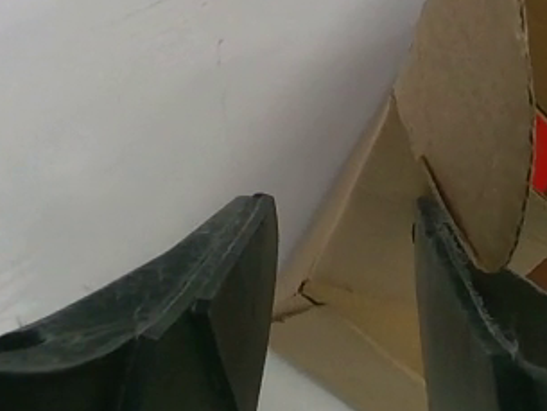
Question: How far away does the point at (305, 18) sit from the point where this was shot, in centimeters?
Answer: 29.2 cm

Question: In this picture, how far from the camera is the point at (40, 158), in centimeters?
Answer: 23.6 cm

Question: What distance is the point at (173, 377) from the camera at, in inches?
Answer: 3.0 in

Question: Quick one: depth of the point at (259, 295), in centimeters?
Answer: 12.6 cm

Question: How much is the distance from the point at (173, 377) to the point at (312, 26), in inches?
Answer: 9.3 in

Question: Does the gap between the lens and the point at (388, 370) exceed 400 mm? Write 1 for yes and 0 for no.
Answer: 0

